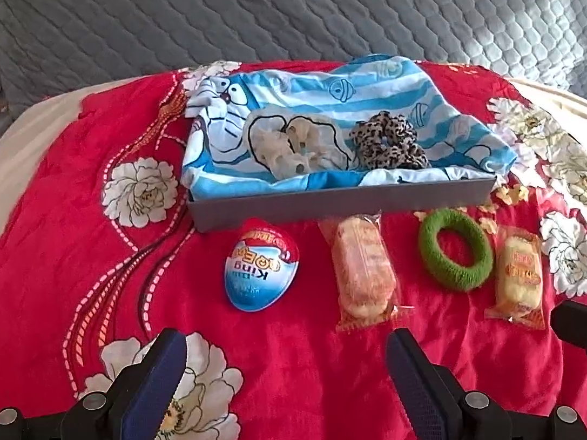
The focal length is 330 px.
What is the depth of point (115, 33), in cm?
49.2
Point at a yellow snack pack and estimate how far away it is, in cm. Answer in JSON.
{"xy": [517, 277], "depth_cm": 22.9}
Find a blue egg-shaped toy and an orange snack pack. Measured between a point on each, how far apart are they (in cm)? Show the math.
Blue egg-shaped toy: pixel (261, 273), depth ≈ 23.5 cm
Orange snack pack: pixel (362, 272), depth ≈ 23.8 cm
Gap in the image plane ≈ 7.3 cm
Depth gap = 23.8 - 23.5 = 0.3 cm
Total distance = sqrt(gap in the image plane^2 + depth gap^2) = sqrt(7.3^2 + 0.3^2) = 7.3 cm
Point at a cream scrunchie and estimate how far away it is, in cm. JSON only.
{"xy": [292, 142], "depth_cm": 33.1}
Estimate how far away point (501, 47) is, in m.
0.595
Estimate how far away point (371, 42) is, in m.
0.587
